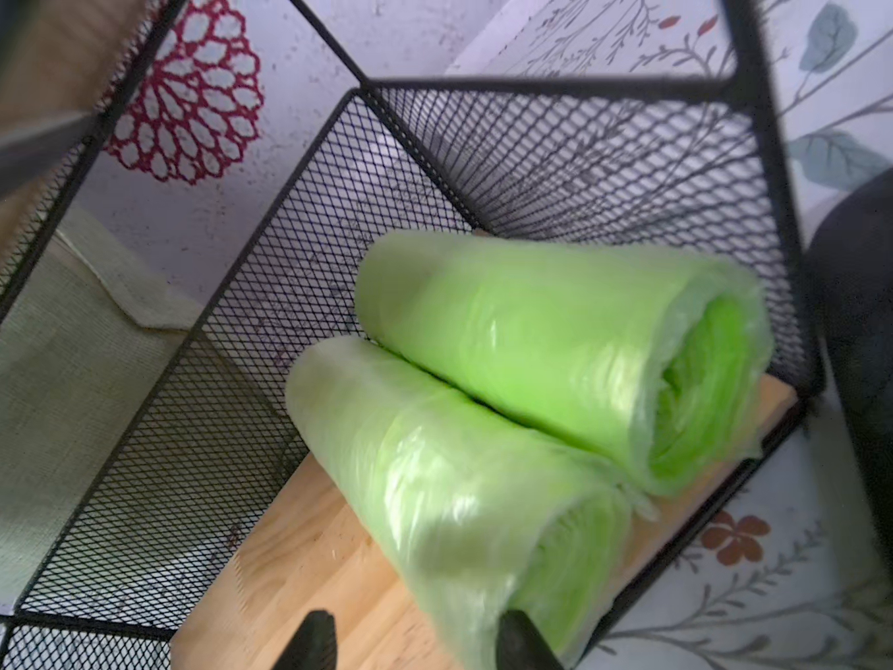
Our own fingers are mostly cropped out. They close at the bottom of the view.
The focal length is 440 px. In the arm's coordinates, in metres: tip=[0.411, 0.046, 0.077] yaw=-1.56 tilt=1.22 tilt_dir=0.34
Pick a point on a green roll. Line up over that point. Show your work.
Green roll: at (610, 342)
Where the gripper would land: (456, 646)
Offset right in the picture ≈ 0.054 m
Offset up in the picture ≈ 0.045 m
Picture right, in the arm's axes = (cos(yaw), sin(yaw)) = (cos(-1.56), sin(-1.56)) = (0.011, -1.000)
Picture up, in the arm's axes = (-sin(yaw), cos(yaw)) = (1.000, 0.011)
Move = offset right × picture right + offset up × picture up = 0.054 × (0.011, -1.000) + 0.045 × (1.000, 0.011) = (0.046, -0.054) m
Target = tip + move = (0.411, 0.046) + (0.046, -0.054) = (0.457, -0.008) m
Length of the move = √(0.046² + (-0.054)²) = 0.071 m
Lined up before the move (within 0.02 m)? 0.071 ≥ 0.02, so no
